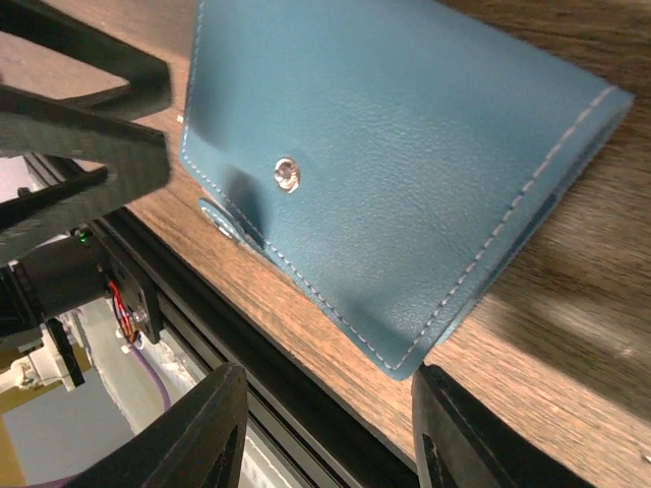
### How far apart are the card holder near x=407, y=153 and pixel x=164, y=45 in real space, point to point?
About 14.7 centimetres, straight-line.

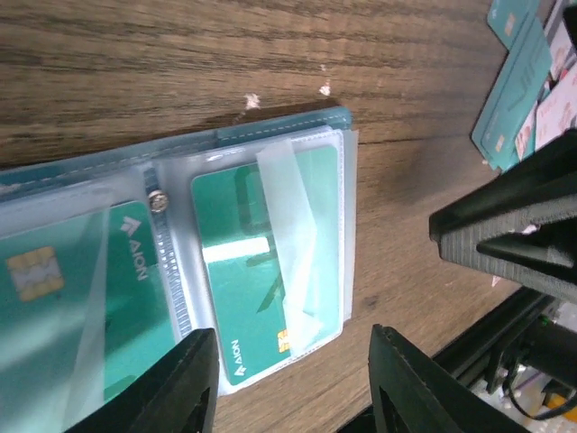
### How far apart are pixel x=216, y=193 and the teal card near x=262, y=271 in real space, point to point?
About 3.4 centimetres, straight-line.

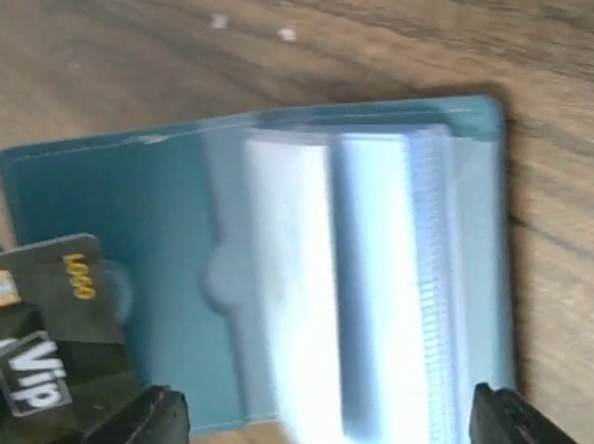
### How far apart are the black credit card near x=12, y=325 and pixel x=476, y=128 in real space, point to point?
About 13.1 centimetres, straight-line.

